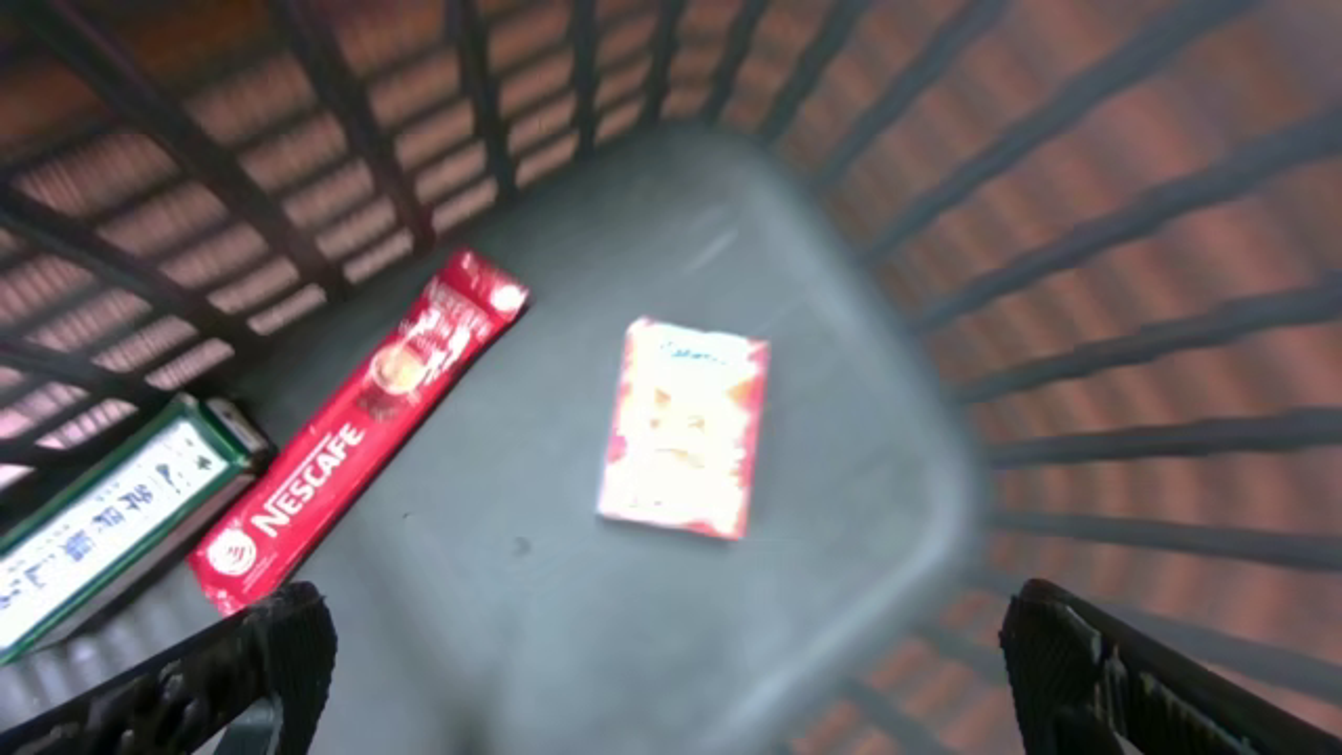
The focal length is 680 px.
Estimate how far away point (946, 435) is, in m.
0.278
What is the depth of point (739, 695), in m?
0.254
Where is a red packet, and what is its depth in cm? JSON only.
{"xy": [263, 537], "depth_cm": 23.1}
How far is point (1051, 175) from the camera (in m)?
0.180
